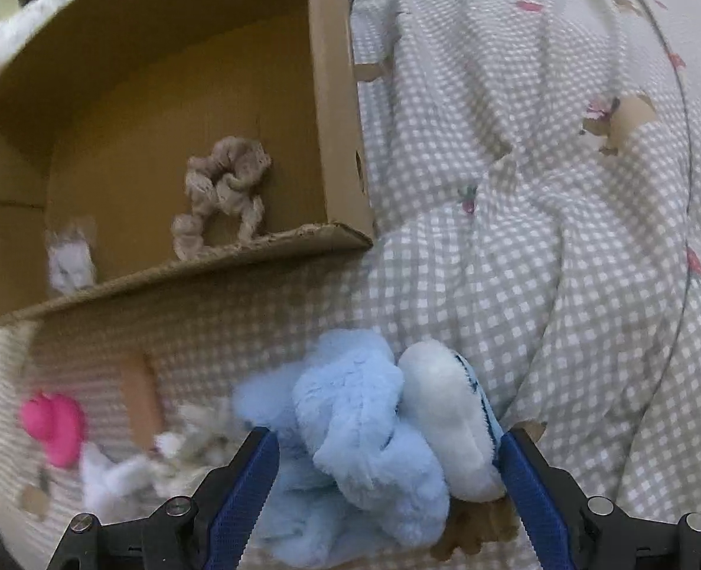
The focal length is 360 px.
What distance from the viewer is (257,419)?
116mm

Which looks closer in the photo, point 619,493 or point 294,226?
point 619,493

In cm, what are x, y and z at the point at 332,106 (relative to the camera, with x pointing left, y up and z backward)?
(0.7, 5.3, -9.9)

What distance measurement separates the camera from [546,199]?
16.0 cm

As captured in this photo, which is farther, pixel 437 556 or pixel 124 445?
pixel 124 445

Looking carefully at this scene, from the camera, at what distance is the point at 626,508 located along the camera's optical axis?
95 mm

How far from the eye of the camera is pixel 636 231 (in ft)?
0.406

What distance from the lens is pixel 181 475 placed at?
0.128 meters

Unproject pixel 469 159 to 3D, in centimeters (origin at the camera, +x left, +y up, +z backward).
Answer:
(-6.2, 6.9, -18.0)

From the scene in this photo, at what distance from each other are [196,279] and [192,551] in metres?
0.136

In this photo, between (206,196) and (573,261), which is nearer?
(573,261)

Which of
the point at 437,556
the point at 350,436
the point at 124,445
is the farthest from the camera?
the point at 124,445

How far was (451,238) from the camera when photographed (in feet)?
0.509

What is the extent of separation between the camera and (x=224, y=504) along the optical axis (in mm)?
72

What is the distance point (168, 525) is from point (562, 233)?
17.2cm

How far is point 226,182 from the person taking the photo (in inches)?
7.31

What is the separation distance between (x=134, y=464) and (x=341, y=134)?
170 millimetres

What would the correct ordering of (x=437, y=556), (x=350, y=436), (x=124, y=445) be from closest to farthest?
(x=350, y=436)
(x=437, y=556)
(x=124, y=445)

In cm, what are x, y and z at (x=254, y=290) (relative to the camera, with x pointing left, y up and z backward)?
(4.4, -0.2, -16.3)

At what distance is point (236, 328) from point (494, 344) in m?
0.110

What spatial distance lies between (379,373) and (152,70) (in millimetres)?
278

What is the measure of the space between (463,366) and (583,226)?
9.5 centimetres

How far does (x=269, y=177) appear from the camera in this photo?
195 millimetres
